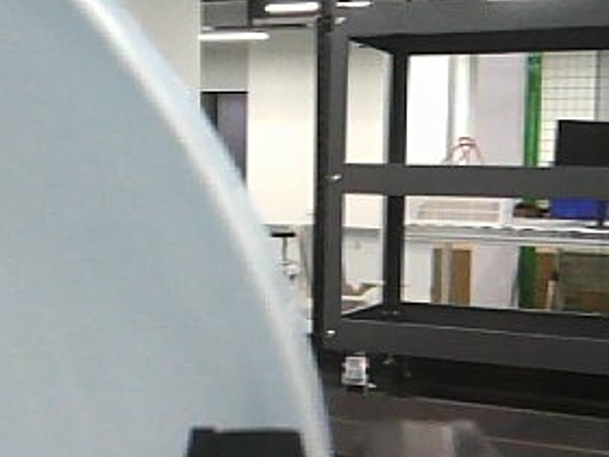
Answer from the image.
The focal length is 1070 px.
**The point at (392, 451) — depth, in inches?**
4.1 inches.

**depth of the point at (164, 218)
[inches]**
5.0 inches.

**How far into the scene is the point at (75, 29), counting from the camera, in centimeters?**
12.3 centimeters.

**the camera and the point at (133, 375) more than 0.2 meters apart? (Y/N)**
N.

